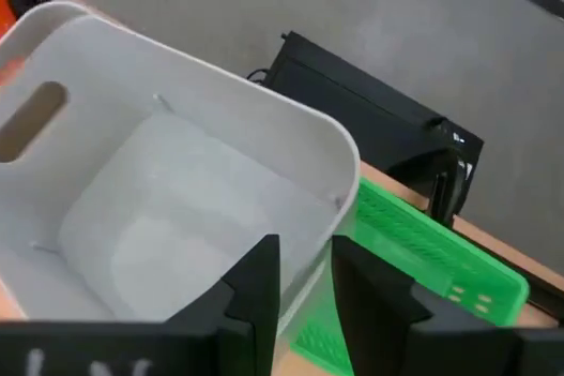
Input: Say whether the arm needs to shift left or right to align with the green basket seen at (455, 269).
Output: Right
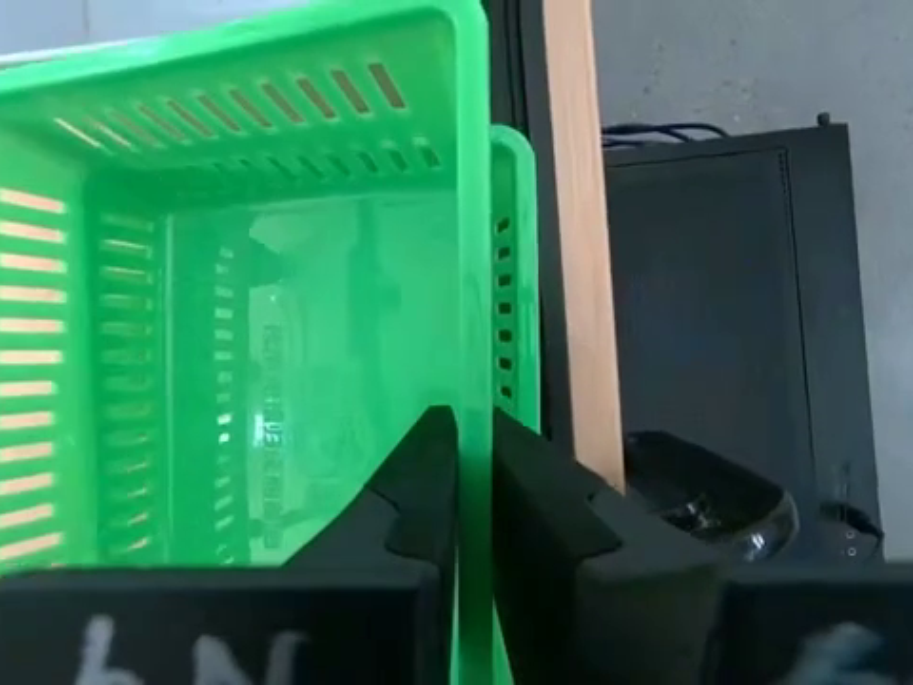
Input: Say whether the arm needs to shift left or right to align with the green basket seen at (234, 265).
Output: Left
